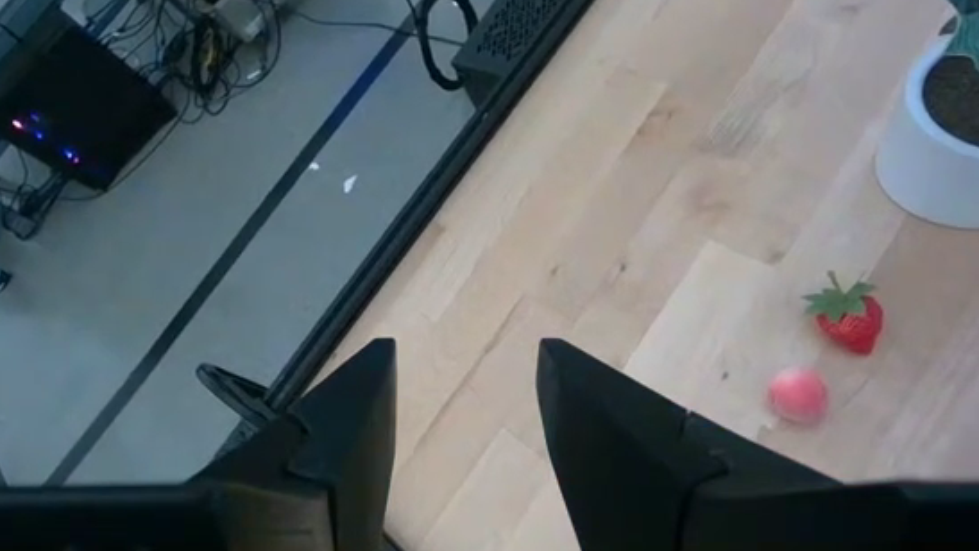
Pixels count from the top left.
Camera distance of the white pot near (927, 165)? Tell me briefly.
I'd say 33.2 cm.
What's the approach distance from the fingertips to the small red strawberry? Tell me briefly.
That'd be 21.5 cm.
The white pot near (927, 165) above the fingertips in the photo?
Yes.
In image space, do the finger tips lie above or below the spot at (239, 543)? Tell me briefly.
The finger tips appear above the spot at (239, 543) in the shot.
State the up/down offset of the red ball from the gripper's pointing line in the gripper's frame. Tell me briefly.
You need 12.5 cm down.
